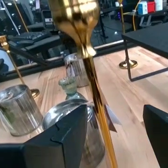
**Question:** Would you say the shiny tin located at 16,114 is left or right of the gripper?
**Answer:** left

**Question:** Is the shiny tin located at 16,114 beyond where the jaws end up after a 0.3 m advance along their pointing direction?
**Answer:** no

